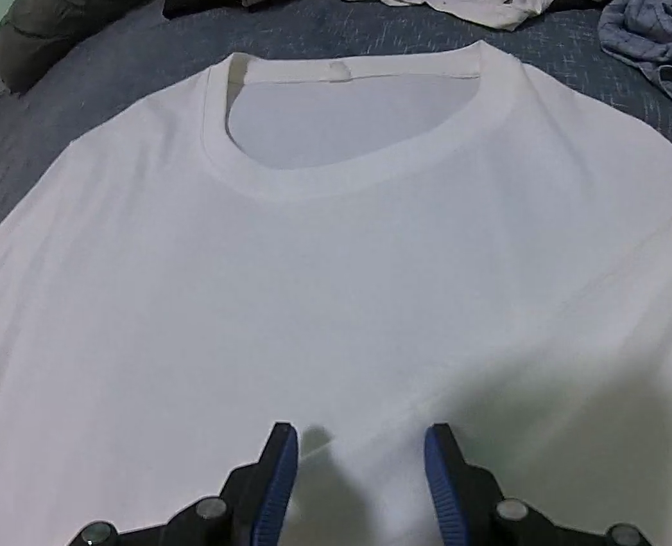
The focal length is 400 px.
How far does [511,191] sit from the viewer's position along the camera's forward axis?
15.4cm

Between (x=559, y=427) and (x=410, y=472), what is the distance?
0.05 metres

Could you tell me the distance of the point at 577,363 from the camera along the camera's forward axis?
0.366 feet

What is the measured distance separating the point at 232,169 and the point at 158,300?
3.09 inches

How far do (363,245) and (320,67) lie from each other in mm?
145

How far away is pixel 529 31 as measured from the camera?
0.22m

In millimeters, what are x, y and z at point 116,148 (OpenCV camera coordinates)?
(-160, -96, 248)

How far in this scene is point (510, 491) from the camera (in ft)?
0.33

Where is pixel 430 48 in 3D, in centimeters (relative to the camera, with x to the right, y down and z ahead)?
(6.0, -15.4, 23.1)

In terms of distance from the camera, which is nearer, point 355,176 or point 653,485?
point 653,485

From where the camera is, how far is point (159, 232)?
19.7 cm

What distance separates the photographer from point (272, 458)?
0.304 feet

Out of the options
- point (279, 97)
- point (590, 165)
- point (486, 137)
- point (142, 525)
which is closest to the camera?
point (142, 525)

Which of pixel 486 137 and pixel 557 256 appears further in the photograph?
pixel 486 137

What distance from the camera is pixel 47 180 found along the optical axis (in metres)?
0.27

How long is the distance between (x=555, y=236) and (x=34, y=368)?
0.910ft

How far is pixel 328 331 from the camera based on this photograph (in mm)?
144

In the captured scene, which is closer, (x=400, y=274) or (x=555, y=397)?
(x=555, y=397)

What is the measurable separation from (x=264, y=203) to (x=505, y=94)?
135mm

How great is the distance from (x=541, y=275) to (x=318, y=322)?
8.6cm

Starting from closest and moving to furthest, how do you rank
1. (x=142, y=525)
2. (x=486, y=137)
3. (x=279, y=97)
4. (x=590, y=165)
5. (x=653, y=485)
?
(x=653, y=485)
(x=142, y=525)
(x=590, y=165)
(x=486, y=137)
(x=279, y=97)

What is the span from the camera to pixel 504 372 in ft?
0.39

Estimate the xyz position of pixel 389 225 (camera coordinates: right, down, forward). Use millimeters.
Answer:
(22, -20, 160)
